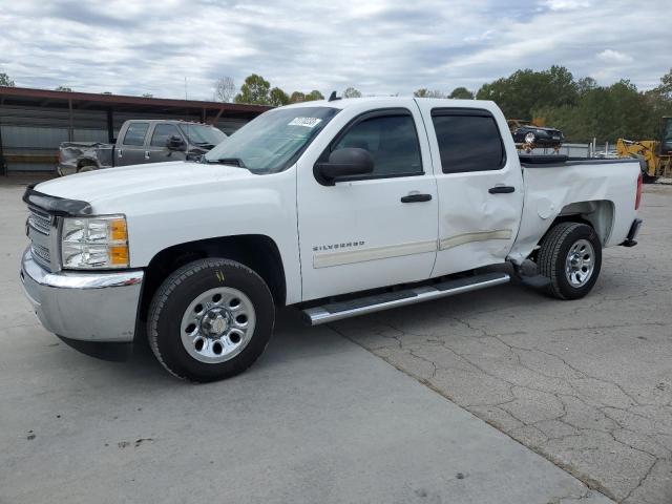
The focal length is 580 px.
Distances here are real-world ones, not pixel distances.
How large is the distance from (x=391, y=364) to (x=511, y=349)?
41.0 inches

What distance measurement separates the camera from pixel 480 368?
4199 millimetres

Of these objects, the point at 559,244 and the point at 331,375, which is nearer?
the point at 331,375

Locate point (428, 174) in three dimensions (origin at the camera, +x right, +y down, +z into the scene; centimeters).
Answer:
(76, -63, 470)

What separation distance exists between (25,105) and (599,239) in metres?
24.6

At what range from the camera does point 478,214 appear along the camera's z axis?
5004 mm

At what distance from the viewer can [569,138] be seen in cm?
6850

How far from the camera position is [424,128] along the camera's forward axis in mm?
4762

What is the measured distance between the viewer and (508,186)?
5191 millimetres

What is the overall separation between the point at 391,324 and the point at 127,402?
2.40 meters

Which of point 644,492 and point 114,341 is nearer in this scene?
point 644,492

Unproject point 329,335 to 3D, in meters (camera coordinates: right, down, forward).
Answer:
(-0.06, 0.72, 4.95)

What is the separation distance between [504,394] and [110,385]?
8.63 feet

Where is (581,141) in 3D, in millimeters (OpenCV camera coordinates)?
(26094, -11790, 61344)

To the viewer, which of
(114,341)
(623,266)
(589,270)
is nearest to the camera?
(114,341)

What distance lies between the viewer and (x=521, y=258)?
5.58m

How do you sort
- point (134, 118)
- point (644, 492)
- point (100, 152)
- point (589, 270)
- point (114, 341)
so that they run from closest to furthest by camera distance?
point (644, 492) → point (114, 341) → point (589, 270) → point (100, 152) → point (134, 118)

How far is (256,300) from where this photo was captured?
3951 mm

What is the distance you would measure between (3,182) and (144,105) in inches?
239

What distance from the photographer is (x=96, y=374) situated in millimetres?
4090

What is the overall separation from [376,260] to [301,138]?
110 centimetres

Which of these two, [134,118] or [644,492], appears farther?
[134,118]

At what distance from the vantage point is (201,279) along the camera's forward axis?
3715 mm
